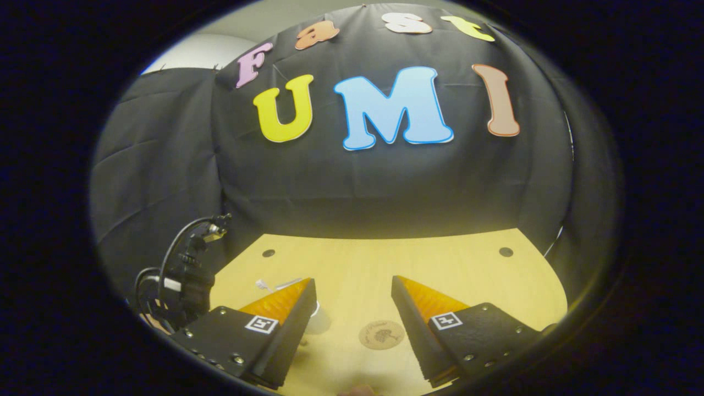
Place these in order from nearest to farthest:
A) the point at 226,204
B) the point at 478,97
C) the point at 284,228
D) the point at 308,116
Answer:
the point at 478,97
the point at 308,116
the point at 284,228
the point at 226,204

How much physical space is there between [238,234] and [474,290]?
1.177 meters

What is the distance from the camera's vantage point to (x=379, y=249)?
56.9 centimetres

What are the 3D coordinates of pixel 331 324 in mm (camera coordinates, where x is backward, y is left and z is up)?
(-288, 44, -288)

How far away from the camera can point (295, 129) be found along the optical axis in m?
0.609

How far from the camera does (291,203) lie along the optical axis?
71.8 centimetres

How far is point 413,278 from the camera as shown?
0.407 m

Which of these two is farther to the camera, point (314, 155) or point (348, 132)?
point (314, 155)

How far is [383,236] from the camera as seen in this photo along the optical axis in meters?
0.640

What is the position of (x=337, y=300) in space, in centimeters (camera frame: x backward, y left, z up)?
(-36.4, 3.6, -26.3)

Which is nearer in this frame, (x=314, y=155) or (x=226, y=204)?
(x=314, y=155)

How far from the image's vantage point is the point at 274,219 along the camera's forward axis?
0.782 meters

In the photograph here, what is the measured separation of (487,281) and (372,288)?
30.7cm

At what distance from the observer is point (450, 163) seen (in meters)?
0.467

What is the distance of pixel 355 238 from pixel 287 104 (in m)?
0.674

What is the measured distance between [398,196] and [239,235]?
3.141 ft

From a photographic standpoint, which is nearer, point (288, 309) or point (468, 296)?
point (288, 309)

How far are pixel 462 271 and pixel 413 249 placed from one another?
7.48 inches

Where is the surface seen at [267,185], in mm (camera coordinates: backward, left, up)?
(-731, 386, 95)

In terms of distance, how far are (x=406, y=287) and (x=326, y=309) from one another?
31.0cm

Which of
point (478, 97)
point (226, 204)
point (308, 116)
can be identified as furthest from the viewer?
point (226, 204)

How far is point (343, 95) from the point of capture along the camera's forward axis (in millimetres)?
502

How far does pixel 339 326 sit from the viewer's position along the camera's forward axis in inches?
11.05
